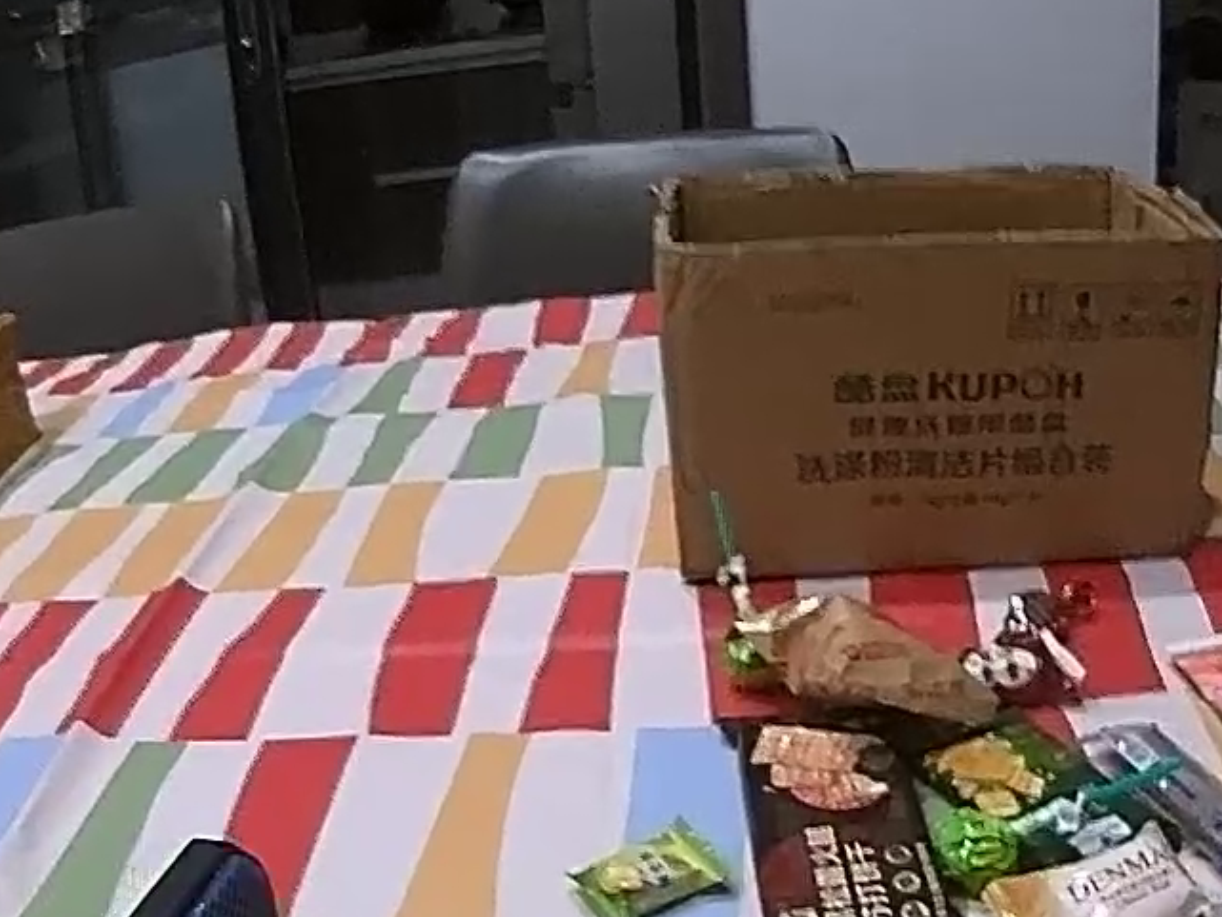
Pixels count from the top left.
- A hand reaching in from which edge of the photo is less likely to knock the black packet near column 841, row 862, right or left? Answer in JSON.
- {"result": "left"}
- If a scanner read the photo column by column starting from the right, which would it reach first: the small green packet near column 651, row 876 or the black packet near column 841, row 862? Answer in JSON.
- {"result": "the black packet"}
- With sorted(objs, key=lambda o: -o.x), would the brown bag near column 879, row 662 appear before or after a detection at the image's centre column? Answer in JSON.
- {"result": "before"}
